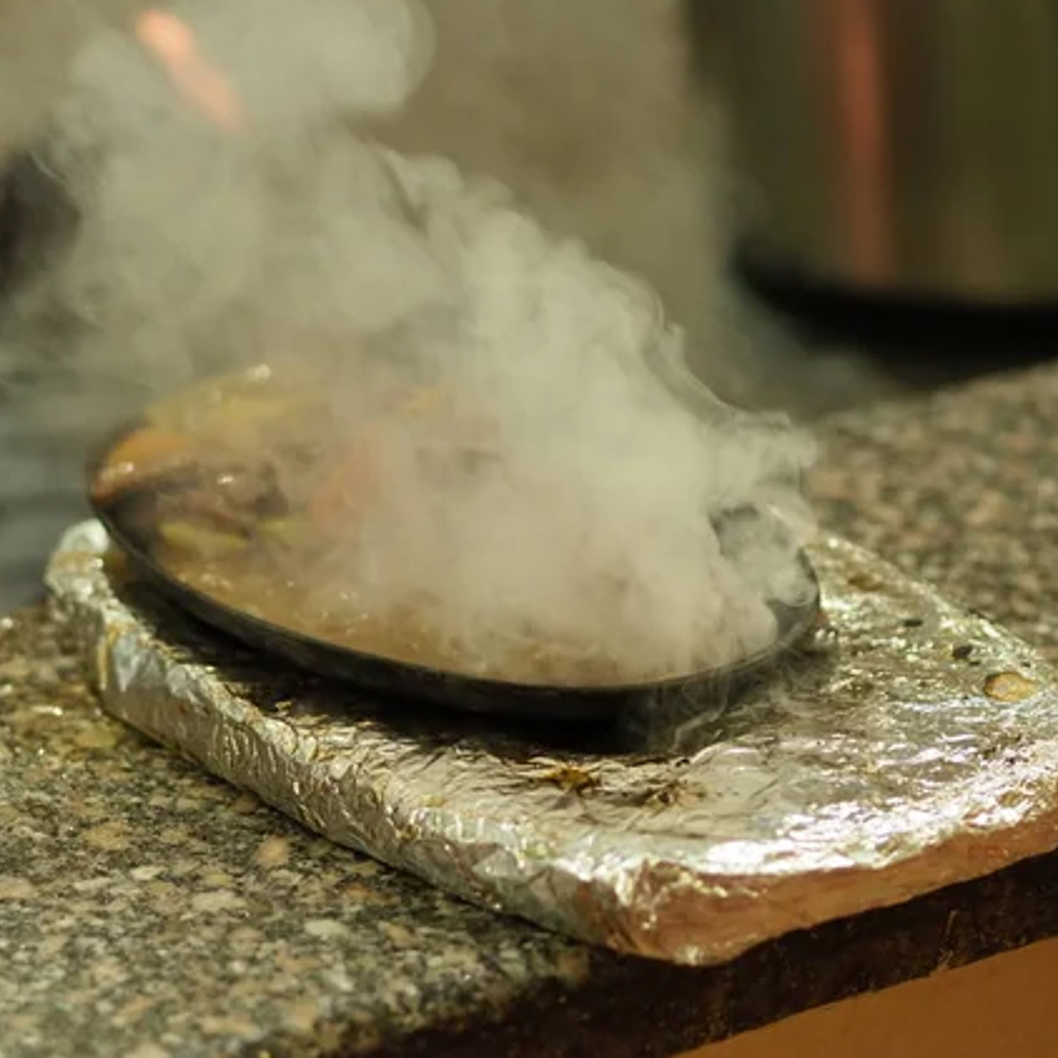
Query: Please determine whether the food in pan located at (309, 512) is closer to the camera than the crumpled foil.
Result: Nope.
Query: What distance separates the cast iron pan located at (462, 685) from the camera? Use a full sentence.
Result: The camera sees the cast iron pan located at (462, 685) at a depth of 0.906 metres.
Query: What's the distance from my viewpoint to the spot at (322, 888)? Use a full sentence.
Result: The picture puts the spot at (322, 888) at a depth of 0.903 metres.
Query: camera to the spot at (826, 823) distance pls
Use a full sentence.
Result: The estimated depth of the spot at (826, 823) from the camera is 0.864 metres.
